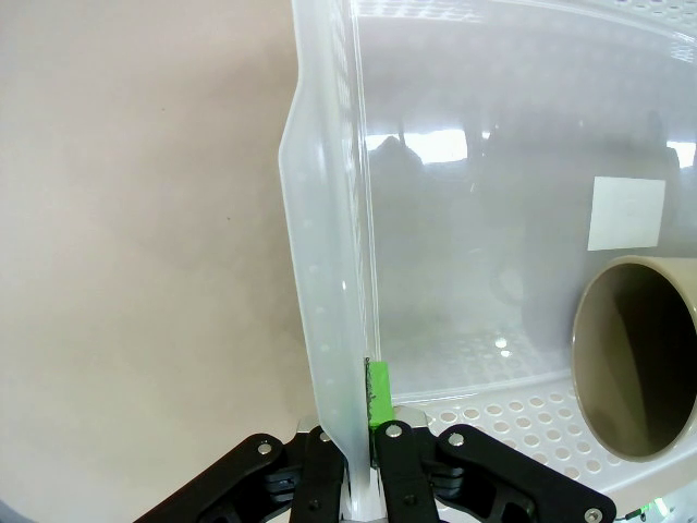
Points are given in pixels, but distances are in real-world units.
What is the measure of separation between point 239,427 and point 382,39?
20.0cm

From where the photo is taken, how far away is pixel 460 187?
167 millimetres

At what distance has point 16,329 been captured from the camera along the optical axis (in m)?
0.17

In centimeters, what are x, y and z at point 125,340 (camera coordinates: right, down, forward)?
(-10.6, 3.5, 17.3)

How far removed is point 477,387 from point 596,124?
6.00 inches

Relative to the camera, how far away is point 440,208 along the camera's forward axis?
170mm

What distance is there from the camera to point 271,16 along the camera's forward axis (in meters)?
0.13

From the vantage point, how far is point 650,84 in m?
0.15

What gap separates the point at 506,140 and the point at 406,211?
0.185ft

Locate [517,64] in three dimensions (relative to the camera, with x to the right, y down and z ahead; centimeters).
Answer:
(7.9, -9.1, 14.7)

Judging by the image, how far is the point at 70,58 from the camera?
0.12 meters

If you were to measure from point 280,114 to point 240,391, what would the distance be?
13.3 centimetres

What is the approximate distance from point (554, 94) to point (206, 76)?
0.15 m

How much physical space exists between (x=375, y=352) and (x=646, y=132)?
192 millimetres

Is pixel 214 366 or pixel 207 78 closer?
pixel 207 78

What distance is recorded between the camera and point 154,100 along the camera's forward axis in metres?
0.14

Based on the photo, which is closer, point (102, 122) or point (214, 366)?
point (102, 122)

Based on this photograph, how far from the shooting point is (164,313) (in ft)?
0.56

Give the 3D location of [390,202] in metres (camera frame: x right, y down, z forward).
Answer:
(0.022, -0.029, 0.168)

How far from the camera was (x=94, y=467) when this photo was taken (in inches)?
7.98
